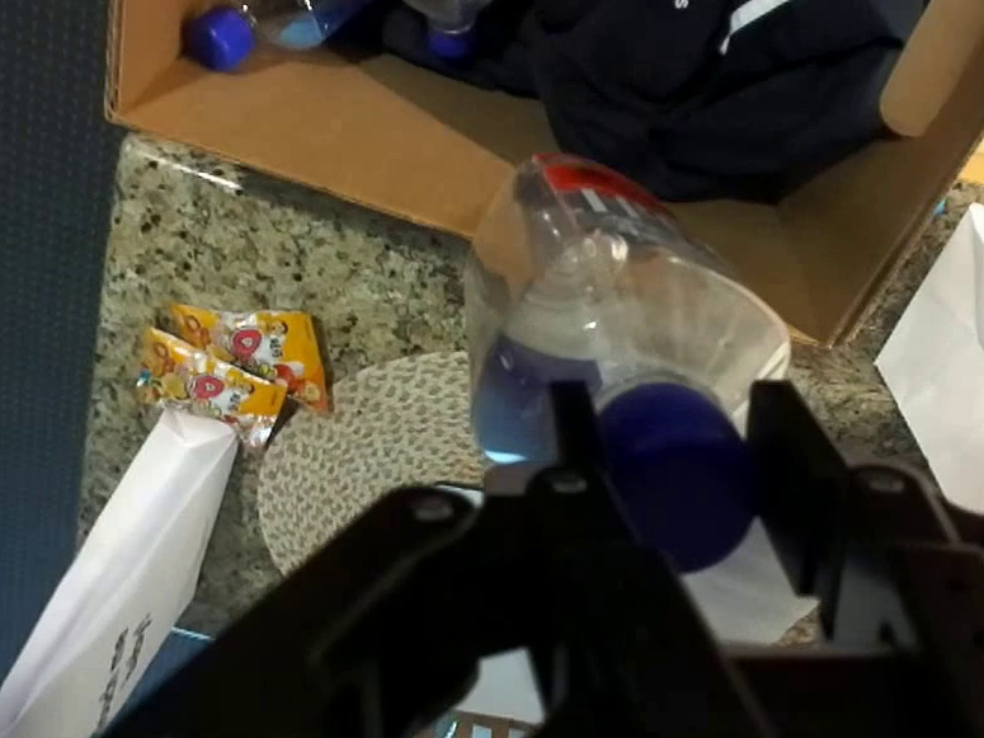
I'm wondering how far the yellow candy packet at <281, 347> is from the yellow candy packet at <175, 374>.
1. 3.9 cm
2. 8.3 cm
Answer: 2. 8.3 cm
